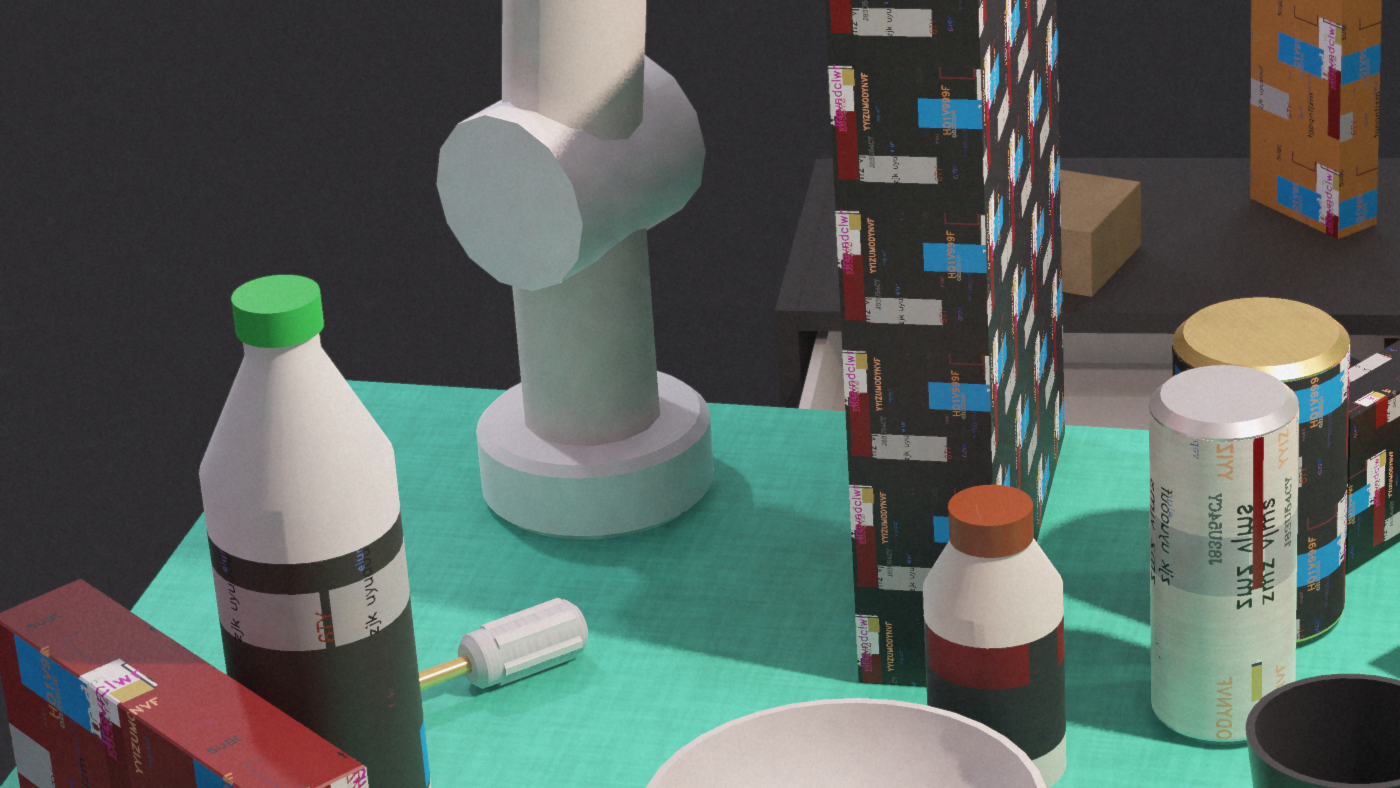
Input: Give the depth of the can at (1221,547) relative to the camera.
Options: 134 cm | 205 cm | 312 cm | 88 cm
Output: 134 cm
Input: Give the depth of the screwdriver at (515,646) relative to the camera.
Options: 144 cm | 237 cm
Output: 144 cm
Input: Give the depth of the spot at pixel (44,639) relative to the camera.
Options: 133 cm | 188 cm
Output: 133 cm
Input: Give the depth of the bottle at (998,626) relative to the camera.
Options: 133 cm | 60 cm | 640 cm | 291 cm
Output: 133 cm
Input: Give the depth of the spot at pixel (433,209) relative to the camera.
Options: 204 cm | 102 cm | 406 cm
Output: 406 cm
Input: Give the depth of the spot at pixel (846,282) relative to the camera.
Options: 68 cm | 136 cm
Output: 136 cm
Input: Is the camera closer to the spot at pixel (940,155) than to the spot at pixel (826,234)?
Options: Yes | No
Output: Yes
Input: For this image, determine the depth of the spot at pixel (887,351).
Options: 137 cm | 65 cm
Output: 137 cm
